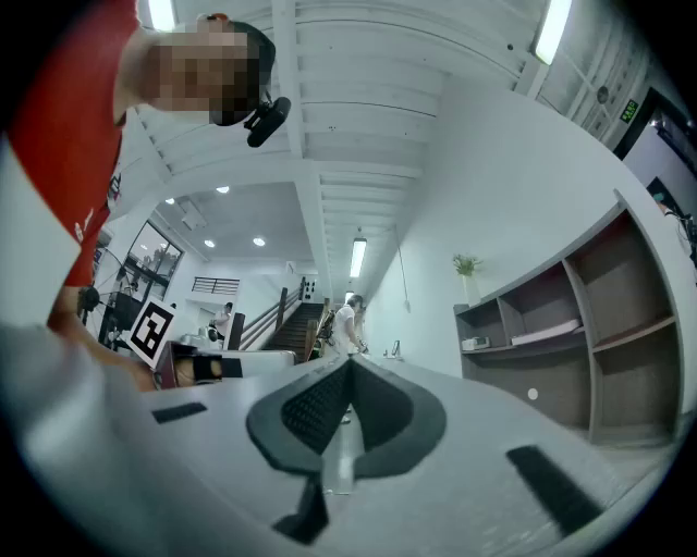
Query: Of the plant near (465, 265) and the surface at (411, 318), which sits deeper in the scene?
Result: surface at (411, 318)
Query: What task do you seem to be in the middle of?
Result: Unclear; possibly setup or data collection.
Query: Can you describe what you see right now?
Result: I see a bright white room through a fisheye lens, with a person in a red shirt and dark cap leaning in on the left, a staircase and other people in the background, and a grey shelf unit on the right.
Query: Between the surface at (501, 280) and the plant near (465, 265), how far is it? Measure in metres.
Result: 0.21
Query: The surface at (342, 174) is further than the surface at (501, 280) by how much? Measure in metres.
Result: 1.09
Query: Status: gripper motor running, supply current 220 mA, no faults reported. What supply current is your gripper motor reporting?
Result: 220 mA
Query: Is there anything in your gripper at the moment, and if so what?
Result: Nothing that I can clearly see.
